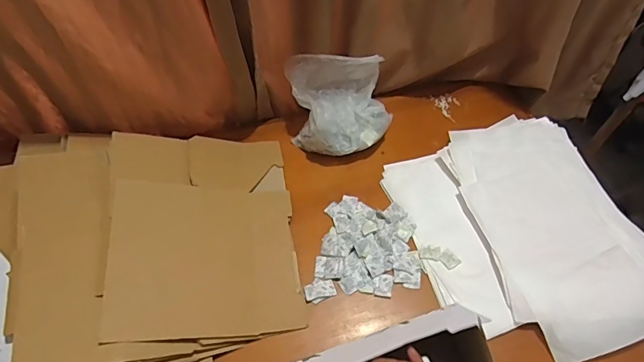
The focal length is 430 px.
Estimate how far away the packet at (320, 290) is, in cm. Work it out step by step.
Edges: (304, 293), (334, 285)
Real size ~ 5.4 cm
Size in pixels = sqrt((334 - 304)**2 + (293 - 285)**2) = 31 px
Depth = focal length * real size / size in pixels = 430 * 5.4 / 31 = 74.9 cm
